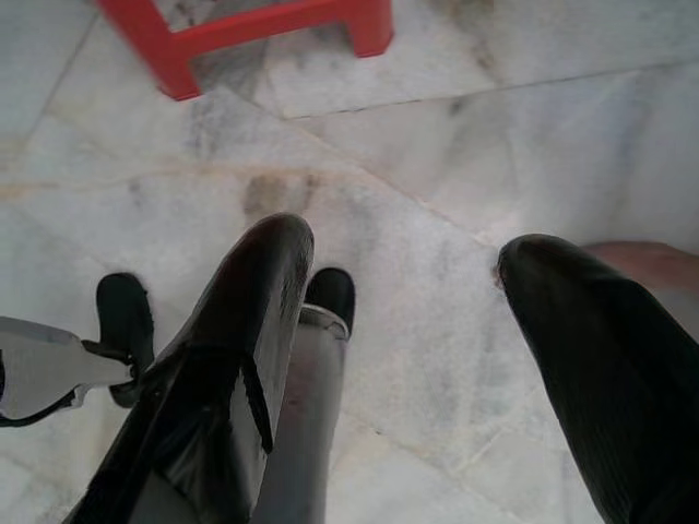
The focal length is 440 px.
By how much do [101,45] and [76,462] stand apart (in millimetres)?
609

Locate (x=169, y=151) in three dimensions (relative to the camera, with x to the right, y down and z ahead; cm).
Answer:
(-26.1, -15.8, 63.9)

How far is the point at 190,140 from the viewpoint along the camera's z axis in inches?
25.14

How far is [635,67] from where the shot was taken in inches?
24.22

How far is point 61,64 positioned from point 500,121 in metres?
0.64

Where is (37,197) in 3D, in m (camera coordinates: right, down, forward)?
(-0.456, -0.092, 0.642)

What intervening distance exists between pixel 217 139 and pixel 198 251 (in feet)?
0.54

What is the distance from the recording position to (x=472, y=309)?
2.053 ft

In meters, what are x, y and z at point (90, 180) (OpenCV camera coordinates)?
(-0.378, -0.115, 0.641)

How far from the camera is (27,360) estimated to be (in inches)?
15.34

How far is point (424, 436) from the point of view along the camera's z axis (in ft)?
2.06

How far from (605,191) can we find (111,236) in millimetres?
713

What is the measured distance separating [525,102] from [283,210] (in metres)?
0.38

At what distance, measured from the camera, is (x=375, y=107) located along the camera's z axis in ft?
2.05

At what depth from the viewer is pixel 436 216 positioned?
2.053 ft

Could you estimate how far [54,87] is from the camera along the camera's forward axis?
2.089 feet

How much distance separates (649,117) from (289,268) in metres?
0.72

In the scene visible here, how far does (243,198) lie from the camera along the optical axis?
640mm
